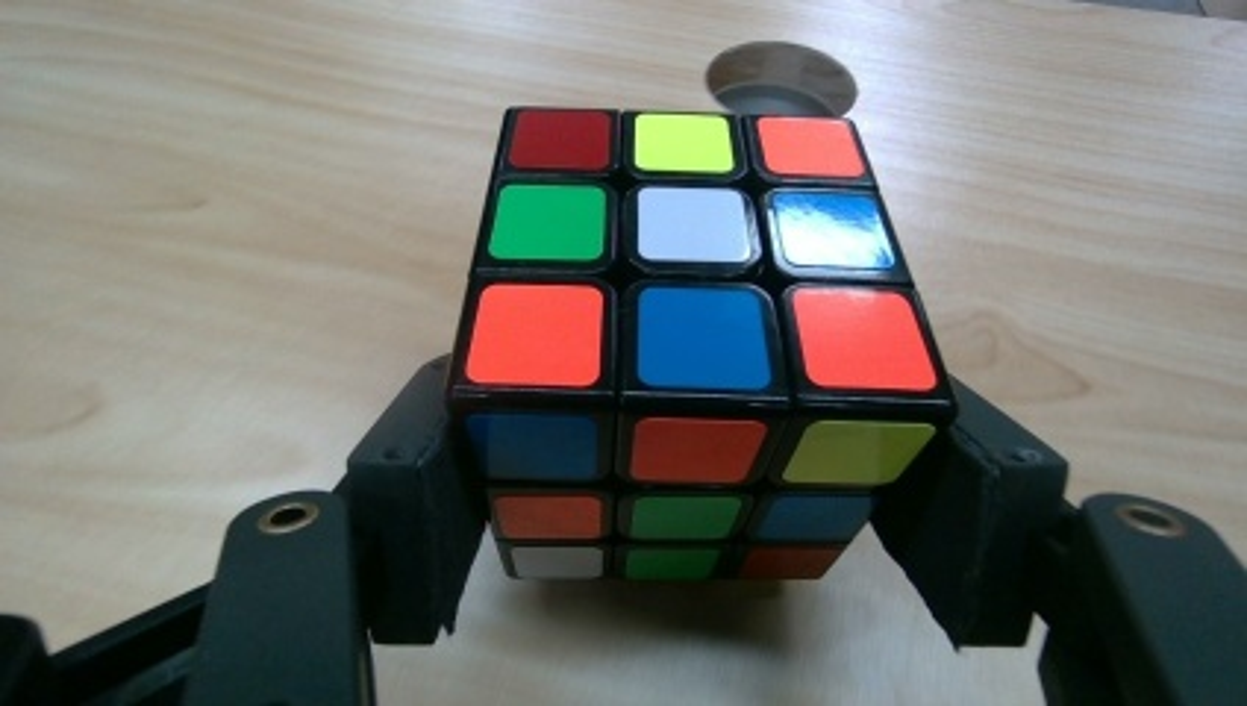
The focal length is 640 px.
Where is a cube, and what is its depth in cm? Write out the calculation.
Location: (698, 389)
Opposite edges: (458, 341), (937, 351)
Apparent size = √((937 - 458)² + (351 - 341)²) = 479 px
Actual size ≈ 5.1 cm
Distance from the camera = focal length · actual size / apparent size = 640 · 5.1 / 479 = 6.8 cm
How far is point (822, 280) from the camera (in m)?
0.074
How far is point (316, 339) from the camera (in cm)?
15.2
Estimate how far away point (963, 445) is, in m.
0.068
